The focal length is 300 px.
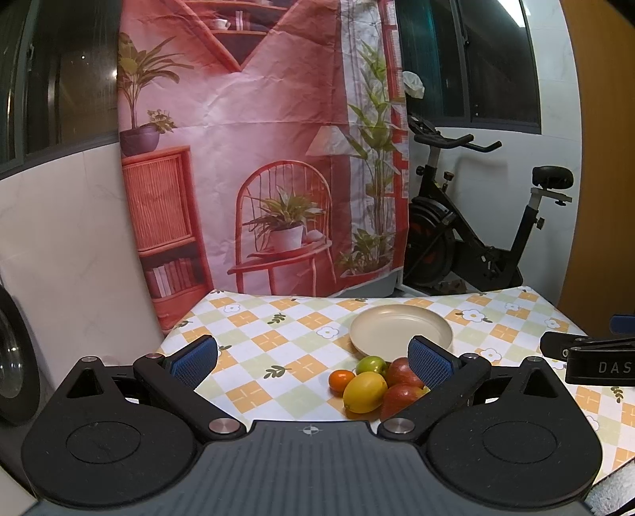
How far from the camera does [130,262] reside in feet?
3.360

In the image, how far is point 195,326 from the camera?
613mm

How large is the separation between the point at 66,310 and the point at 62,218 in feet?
1.218

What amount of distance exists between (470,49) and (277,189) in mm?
1538

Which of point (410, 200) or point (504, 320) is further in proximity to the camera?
point (410, 200)

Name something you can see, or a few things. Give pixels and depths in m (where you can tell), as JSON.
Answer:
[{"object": "green fruit", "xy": [371, 365], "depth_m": 0.420}, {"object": "beige plate", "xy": [401, 328], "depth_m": 0.559}, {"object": "white wall panel", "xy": [72, 246], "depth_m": 0.863}, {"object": "pink printed backdrop", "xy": [254, 151], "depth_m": 0.920}, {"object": "black exercise bike", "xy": [485, 266]}, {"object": "yellow lemon", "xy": [365, 392], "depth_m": 0.363}]

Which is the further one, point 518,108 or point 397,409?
point 518,108

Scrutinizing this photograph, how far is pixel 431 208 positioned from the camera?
142.5 cm

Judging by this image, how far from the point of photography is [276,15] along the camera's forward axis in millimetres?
772

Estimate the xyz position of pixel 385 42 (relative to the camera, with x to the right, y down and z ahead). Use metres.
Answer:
(0.355, -1.076, 1.080)

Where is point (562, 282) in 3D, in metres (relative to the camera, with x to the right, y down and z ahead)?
(1.316, 0.072, 1.134)

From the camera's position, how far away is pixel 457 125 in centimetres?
151.2

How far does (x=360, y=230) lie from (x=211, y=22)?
1.045 meters

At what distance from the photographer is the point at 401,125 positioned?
1.267 m

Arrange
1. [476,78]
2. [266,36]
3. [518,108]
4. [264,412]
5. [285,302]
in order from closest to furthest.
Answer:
[264,412] → [285,302] → [266,36] → [518,108] → [476,78]

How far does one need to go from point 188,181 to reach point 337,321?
0.604 metres

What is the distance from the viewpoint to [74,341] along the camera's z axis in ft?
3.063

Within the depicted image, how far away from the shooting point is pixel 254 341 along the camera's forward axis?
0.558 meters
